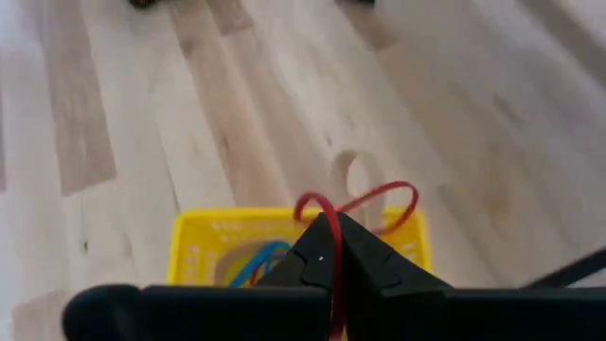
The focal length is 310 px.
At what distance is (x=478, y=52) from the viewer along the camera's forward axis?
30.8 cm

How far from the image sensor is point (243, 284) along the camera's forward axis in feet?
0.729

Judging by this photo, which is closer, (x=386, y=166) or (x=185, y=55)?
(x=386, y=166)

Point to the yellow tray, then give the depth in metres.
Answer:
(204, 236), 0.206 metres

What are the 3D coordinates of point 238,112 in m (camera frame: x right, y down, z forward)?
(-0.061, -0.056, 0.288)

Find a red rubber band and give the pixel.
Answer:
[358, 201]

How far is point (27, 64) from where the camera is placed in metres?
0.317

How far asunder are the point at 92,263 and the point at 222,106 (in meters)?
0.168

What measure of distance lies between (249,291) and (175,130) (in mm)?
275

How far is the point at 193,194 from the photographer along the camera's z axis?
25.6 centimetres

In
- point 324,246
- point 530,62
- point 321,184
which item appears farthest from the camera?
point 530,62

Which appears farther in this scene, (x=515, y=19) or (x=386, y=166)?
(x=515, y=19)

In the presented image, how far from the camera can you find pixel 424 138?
27.2 cm

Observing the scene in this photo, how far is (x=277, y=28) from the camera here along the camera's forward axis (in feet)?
1.074

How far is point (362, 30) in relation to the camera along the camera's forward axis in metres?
0.324

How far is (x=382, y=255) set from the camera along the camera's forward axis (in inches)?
2.81

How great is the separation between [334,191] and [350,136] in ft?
0.177

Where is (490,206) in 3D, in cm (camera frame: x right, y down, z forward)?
(15.1, 2.8, 24.6)

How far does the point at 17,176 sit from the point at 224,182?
184 millimetres
